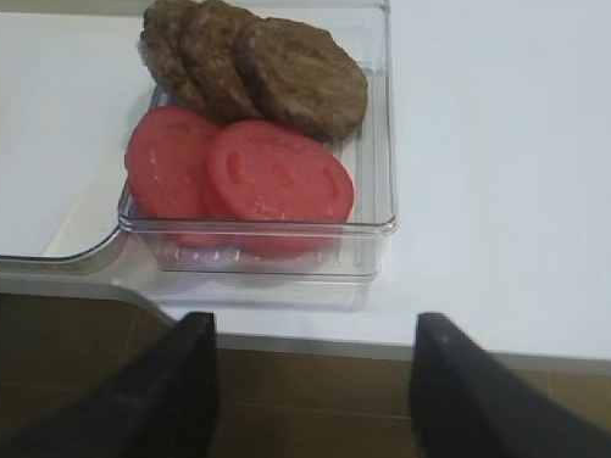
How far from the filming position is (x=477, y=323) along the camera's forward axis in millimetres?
297

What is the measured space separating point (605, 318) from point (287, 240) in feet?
0.537

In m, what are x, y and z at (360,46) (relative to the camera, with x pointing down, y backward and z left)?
(-0.132, -0.434, -0.040)

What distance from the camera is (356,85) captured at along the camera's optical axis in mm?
379

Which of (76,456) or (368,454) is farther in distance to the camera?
(368,454)

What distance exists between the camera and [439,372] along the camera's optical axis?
0.321 feet

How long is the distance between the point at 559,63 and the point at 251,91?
225 millimetres

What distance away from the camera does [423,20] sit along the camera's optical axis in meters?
0.454

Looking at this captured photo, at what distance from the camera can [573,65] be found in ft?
1.367

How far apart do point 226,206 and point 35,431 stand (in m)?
0.227

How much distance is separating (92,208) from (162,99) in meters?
0.076

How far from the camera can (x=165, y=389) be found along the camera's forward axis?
0.086 meters

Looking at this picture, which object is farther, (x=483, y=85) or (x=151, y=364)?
(x=483, y=85)

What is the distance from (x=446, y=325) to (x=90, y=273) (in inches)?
9.76

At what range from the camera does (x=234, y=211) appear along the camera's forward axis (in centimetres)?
29.6

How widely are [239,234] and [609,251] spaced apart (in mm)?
199

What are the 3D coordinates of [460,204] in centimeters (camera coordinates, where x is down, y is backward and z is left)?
(-1.5, -34.4, -9.0)

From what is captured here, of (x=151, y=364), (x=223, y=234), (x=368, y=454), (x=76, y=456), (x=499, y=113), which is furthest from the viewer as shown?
(x=368, y=454)

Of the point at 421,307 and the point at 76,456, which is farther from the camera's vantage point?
the point at 421,307

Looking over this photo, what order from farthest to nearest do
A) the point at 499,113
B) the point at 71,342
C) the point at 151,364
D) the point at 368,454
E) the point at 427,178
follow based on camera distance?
the point at 71,342, the point at 368,454, the point at 499,113, the point at 427,178, the point at 151,364

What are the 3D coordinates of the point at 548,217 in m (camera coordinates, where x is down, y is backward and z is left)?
(-0.007, -0.336, -0.137)

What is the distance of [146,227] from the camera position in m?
0.282

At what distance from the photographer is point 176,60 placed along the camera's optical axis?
33.4cm
